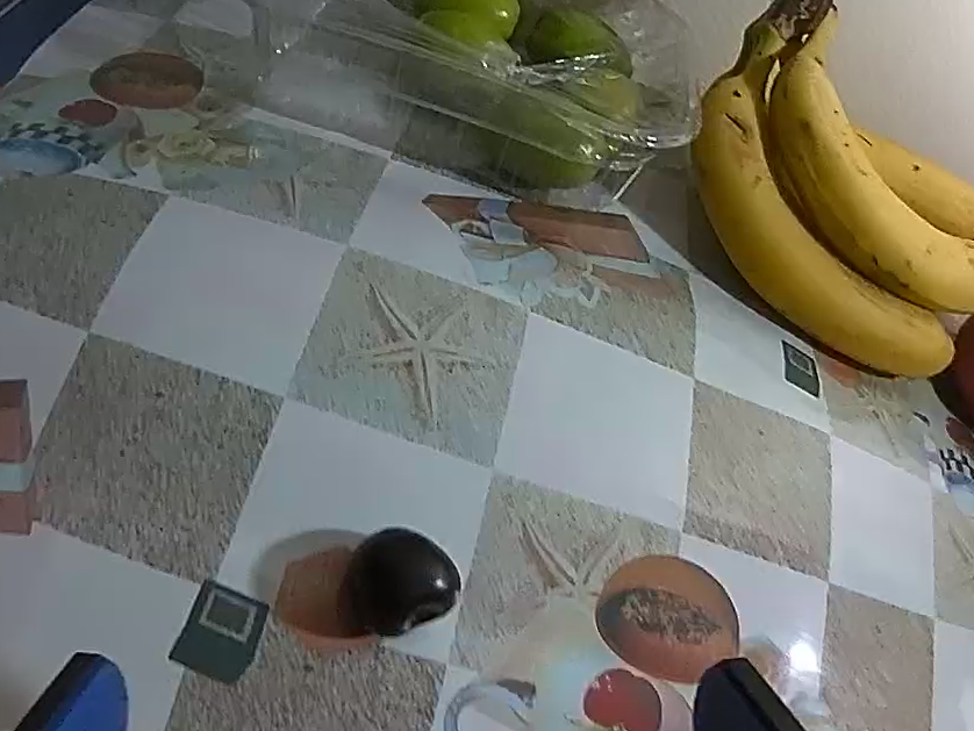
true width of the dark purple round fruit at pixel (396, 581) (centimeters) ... 2.9
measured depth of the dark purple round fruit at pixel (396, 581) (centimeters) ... 17.6
